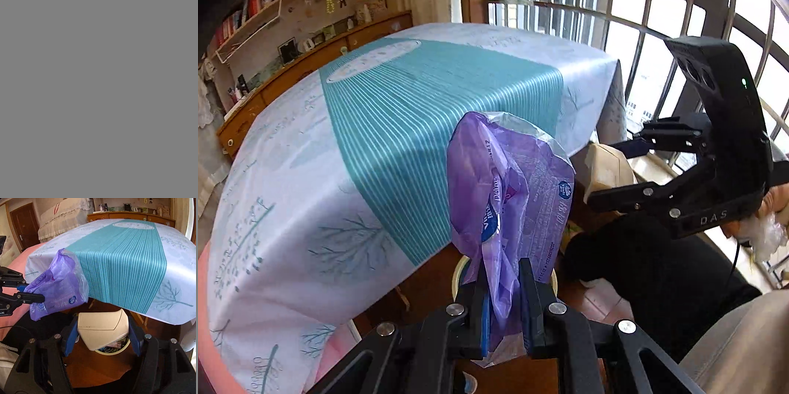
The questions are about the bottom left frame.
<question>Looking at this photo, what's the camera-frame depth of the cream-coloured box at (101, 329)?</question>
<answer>4.0 inches</answer>
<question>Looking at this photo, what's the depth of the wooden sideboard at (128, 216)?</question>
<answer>30.4 inches</answer>
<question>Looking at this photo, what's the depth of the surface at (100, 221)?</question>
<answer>19.9 inches</answer>
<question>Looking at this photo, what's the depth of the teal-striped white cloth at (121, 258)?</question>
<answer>5.9 inches</answer>
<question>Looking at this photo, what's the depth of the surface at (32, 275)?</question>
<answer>13.9 inches</answer>
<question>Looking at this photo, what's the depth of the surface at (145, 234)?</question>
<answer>8.6 inches</answer>
